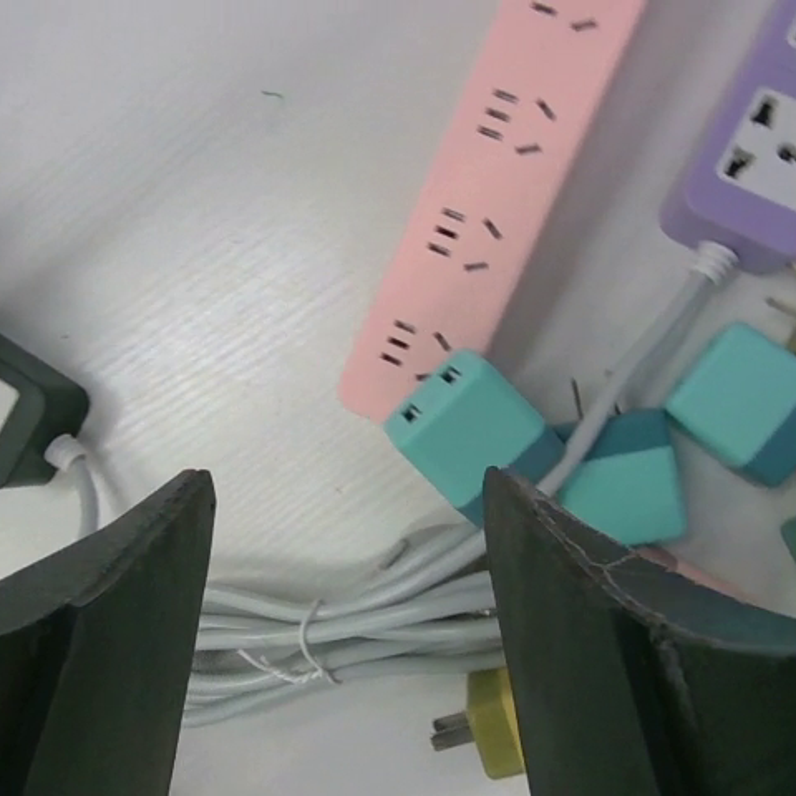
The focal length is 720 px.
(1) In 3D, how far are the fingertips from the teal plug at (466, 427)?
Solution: 94 millimeters, roughly.
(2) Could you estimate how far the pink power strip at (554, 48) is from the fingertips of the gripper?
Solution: About 172 millimeters.
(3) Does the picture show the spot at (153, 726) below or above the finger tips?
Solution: In the picture, the spot at (153, 726) is below the finger tips.
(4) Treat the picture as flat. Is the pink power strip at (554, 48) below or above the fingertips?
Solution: In the picture, the pink power strip at (554, 48) is above the fingertips.
